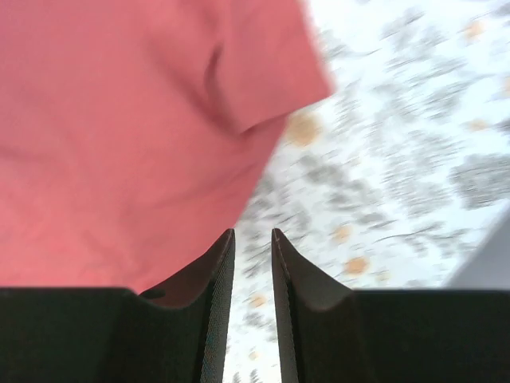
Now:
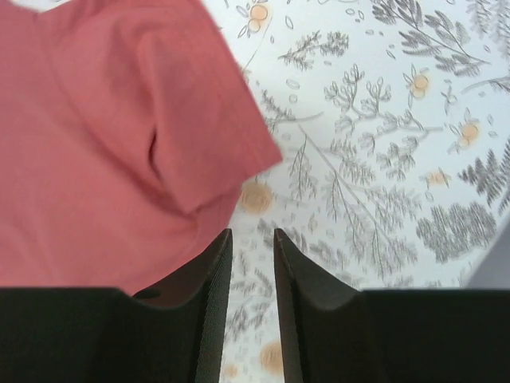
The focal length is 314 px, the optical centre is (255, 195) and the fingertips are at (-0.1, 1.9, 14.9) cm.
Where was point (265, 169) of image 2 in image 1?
[315, 102]
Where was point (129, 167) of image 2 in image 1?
[188, 83]
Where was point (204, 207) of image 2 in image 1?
[256, 129]
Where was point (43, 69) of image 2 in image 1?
out of view
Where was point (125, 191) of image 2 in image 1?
[182, 107]
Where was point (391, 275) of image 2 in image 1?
[418, 219]
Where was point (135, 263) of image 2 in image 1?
[183, 182]
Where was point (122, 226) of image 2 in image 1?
[174, 142]
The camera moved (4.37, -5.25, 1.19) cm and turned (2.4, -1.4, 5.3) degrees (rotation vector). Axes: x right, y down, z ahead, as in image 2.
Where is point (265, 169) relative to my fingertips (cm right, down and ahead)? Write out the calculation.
In image 1: (315, 102)
Lens distortion: small
Without the rotation = (315, 102) rotated by (-2.4, 1.4, -5.3) degrees = (314, 110)
Shift in y = 110 − 169 = -59 px
Pixels from centre = 110 − 195 = -85 px
Depth = (focal length × move down − pixels from centre × move ahead) ÷ shift = (314 × (-5.25) − (-85) × 1.19) ÷ (-59) = (-1648.5 − (-101.15)) ÷ (-59) = -1547.35 ÷ (-59) = 26.2 cm
Right of the camera = (x − centre x) × depth ÷ focal length = (265 − 255) × 26.2 ÷ 314 = 0.8 cm
Down from the camera = (y − centre y) × depth ÷ focal length = (169 − 195) × 26.2 ÷ 314 = -2.2 cm
From the fingertips = (right, down, depth) − fingertips = (0.8, -2.2, 26.2) − (-0.1, 1.9, 14.9) = (0.9, -4.1, 11.3) cm
Would closing now pinch that exact spot? no
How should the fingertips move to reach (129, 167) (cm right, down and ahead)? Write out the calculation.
In image 1: (188, 83)
Lens distortion: small
Without the rotation = (188, 83) rotated by (-2.4, 1.4, -5.3) degrees = (188, 104)
Shift in y = 104 − 167 = -63 px
Pixels from centre = 104 − 195 = -91 px
Depth = (focal length × move down − pixels from centre × move ahead) ÷ shift = (314 × (-5.25) − (-91) × 1.19) ÷ (-63) = (-1648.5 − (-108.29)) ÷ (-63) = -1540.21 ÷ (-63) = 24.4 cm
Right of the camera = (x − centre x) × depth ÷ focal length = (129 − 255) × 24.4 ÷ 314 = -9.8 cm
Down from the camera = (y − centre y) × depth ÷ focal length = (167 − 195) × 24.4 ÷ 314 = -2.2 cm
From the fingertips = (right, down, depth) − fingertips = (-9.8, -2.2, 24.4) − (-0.1, 1.9, 14.9) = (-9.7, -4.1, 9.5) cm
Would closing now pinch that exact spot? no
